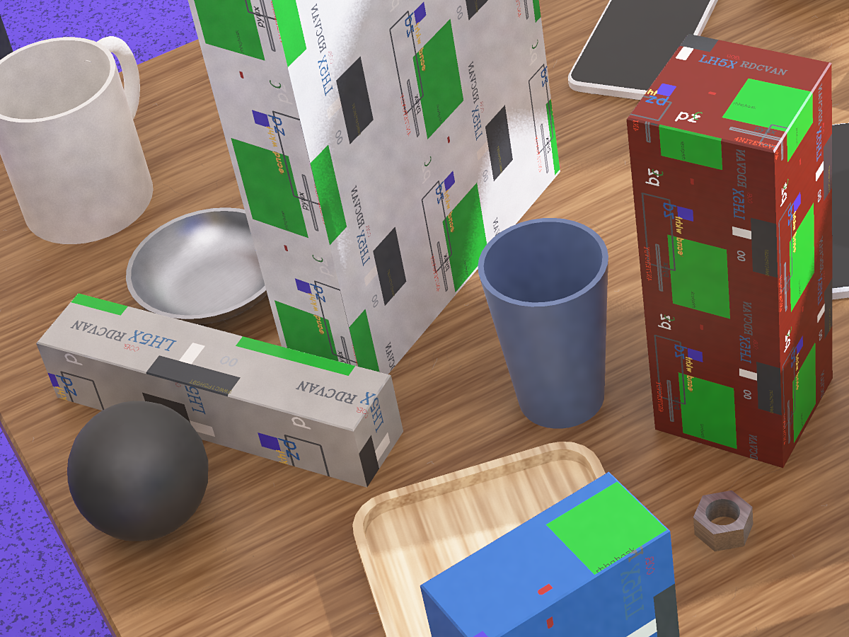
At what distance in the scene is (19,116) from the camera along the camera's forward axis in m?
1.237

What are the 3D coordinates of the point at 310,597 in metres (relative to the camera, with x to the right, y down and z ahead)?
(-0.057, 0.140, 1.000)

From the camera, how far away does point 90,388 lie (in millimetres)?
1106

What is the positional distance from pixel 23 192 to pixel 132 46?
5.446 ft

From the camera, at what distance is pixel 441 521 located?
3.344 feet

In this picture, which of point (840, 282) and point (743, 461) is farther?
point (840, 282)

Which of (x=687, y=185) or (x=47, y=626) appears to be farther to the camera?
(x=47, y=626)

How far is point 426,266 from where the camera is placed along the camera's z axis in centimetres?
110.5

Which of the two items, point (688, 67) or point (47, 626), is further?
point (47, 626)

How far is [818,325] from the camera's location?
1.006m

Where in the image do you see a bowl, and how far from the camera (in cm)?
[198, 267], 118.8 cm

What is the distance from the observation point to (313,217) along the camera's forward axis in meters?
1.006

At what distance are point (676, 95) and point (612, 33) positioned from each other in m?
0.389

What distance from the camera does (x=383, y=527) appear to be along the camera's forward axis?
3.353 feet

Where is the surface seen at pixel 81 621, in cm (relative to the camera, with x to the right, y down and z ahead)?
(-36.0, 31.7, 208.4)

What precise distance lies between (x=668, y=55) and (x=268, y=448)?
0.391 metres

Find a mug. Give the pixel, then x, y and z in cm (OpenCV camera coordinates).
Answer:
(77, 148), at (-20.6, -10.0, 118.0)

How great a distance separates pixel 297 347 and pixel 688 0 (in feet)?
1.282

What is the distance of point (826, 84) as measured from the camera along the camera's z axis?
914 millimetres
